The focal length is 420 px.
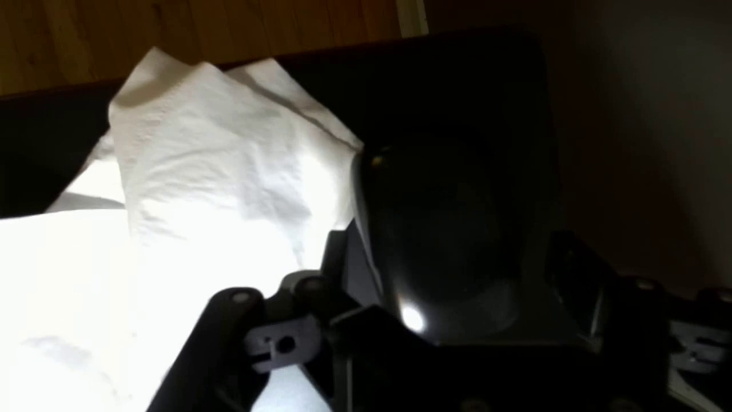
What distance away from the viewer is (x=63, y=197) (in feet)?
0.56

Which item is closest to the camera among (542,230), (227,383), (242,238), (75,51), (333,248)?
(227,383)

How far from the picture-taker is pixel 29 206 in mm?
172

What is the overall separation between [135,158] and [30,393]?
0.11m

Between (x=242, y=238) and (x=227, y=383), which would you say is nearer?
(x=227, y=383)

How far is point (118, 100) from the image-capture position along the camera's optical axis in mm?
157

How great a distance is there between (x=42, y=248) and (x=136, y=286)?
0.04m

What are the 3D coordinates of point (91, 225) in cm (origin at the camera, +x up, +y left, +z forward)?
(-0.7, 11.0, 16.6)

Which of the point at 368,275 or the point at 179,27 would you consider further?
the point at 179,27

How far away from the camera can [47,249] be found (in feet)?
0.54

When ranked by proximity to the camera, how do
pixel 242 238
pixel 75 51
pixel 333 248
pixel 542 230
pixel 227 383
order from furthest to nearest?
pixel 75 51, pixel 542 230, pixel 242 238, pixel 333 248, pixel 227 383

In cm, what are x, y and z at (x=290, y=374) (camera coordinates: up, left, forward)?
(-7.5, 3.5, 18.8)

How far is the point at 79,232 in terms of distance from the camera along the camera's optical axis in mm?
166

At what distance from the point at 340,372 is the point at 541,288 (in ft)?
0.43

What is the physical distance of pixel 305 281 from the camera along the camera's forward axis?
11.9 centimetres

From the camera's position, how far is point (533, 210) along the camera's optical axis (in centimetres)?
19.2

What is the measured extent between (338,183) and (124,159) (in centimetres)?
8.1

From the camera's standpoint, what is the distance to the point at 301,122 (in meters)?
0.17

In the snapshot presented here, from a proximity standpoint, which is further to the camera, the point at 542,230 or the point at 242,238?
the point at 542,230

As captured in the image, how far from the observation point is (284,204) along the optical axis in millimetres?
174

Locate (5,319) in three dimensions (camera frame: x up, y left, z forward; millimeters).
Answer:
(-44, 144, 166)

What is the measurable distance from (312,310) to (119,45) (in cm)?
81.9

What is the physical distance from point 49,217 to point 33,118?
42 mm
